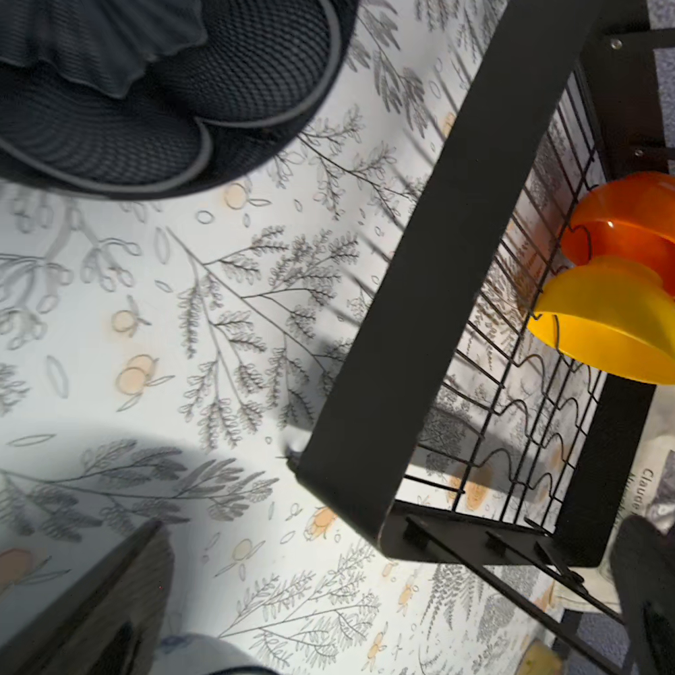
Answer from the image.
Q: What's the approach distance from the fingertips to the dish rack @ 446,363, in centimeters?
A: To be level with the dish rack @ 446,363, the gripper must still advance 7.4 cm.
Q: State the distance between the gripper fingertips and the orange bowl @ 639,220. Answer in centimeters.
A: The separation between the fingertips and the orange bowl @ 639,220 measures 27.5 cm.
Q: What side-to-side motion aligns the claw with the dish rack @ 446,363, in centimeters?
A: Measured left/right from the fingertips, the dish rack @ 446,363 sits 2.1 cm right.
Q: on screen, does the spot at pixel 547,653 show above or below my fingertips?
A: In the photo, the spot at pixel 547,653 is below the fingertips.
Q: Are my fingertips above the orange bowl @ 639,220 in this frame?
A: No.
